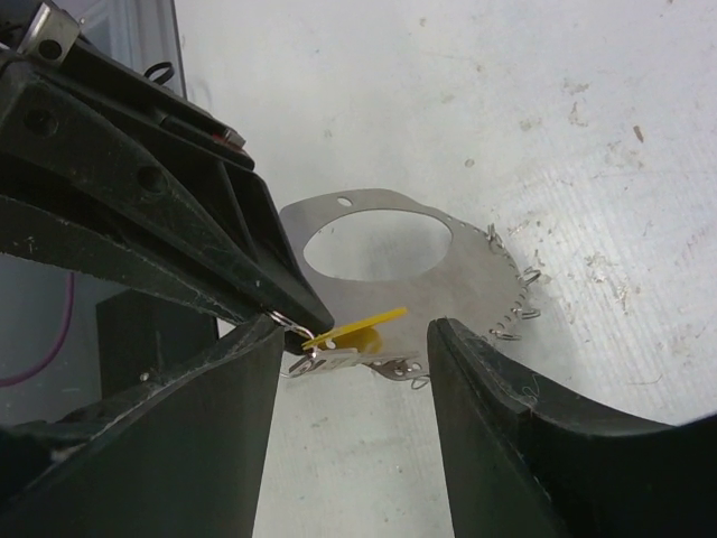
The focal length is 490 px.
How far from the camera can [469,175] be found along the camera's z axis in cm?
35.2

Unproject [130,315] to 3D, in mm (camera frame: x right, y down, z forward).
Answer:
(-213, 44, 454)

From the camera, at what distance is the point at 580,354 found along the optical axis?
0.297m

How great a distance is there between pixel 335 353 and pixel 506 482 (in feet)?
0.385

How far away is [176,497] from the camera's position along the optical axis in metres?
0.070

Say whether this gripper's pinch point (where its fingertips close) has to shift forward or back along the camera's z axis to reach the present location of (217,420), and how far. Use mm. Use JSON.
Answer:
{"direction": "back", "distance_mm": 61}

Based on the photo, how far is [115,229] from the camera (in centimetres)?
16.0

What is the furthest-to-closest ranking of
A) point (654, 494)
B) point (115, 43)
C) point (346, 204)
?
1. point (115, 43)
2. point (346, 204)
3. point (654, 494)

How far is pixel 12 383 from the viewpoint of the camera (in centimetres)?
49.8

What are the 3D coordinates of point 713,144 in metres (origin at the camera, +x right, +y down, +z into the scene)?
(0.217, -0.076, 0.293)

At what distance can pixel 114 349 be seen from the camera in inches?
17.80

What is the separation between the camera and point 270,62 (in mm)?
458

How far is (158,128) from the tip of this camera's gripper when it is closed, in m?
0.098

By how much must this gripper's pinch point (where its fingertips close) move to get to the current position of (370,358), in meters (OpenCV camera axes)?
(0.007, 0.018, 0.045)

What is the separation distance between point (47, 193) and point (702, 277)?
12.84 inches

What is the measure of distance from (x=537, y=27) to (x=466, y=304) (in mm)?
240

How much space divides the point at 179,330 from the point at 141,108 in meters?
0.283

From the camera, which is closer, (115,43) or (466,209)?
(466,209)

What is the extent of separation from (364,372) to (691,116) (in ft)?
0.891

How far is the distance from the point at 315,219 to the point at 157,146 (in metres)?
0.095

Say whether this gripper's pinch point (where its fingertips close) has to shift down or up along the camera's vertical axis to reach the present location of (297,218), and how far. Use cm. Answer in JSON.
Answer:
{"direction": "up", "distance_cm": 4.4}

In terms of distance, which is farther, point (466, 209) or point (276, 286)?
point (466, 209)

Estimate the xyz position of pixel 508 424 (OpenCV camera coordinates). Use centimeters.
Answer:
(2.2, 2.3, 7.2)

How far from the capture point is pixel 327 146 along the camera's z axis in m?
0.410

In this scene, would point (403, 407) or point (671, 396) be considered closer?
point (671, 396)

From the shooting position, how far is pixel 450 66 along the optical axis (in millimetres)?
379

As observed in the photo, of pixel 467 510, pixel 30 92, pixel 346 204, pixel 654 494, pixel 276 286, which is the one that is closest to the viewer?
pixel 654 494
